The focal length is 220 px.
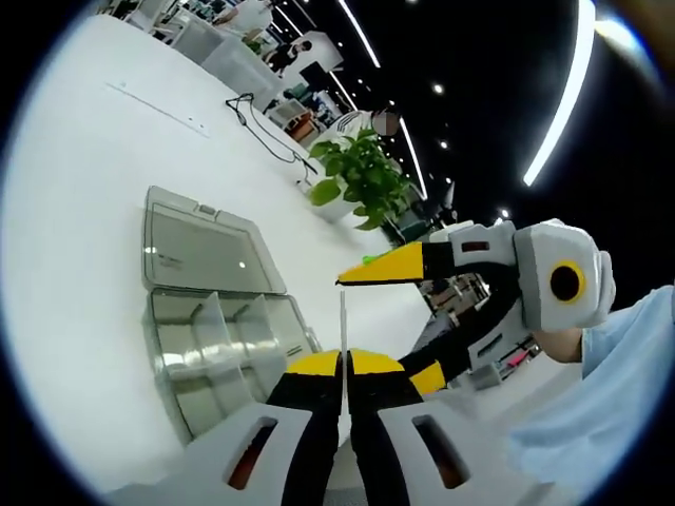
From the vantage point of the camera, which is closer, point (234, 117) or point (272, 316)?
point (272, 316)

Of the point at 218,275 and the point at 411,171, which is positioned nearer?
the point at 218,275

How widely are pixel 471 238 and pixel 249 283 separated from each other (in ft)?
0.69

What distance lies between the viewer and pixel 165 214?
16.4 cm

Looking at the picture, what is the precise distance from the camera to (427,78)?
288.7 centimetres

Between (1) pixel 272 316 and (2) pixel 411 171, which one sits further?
(2) pixel 411 171

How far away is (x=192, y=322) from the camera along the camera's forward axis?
159 millimetres

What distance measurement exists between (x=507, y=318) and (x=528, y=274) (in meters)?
0.03

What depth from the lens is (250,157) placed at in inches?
19.22

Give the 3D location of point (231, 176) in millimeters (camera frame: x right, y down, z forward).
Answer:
(-210, -141, 364)

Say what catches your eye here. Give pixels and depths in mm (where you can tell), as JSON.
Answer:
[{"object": "box", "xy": [212, 343], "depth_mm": 146}, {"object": "thin clear divider", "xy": [343, 316]}]

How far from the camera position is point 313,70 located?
2769mm

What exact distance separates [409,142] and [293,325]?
5.59 metres

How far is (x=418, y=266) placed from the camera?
11.5cm

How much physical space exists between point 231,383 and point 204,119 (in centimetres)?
52.4

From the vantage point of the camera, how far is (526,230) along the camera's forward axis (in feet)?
0.36

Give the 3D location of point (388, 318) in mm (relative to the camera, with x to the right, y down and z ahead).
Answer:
(139, 205, 644)

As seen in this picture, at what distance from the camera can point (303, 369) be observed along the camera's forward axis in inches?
3.39
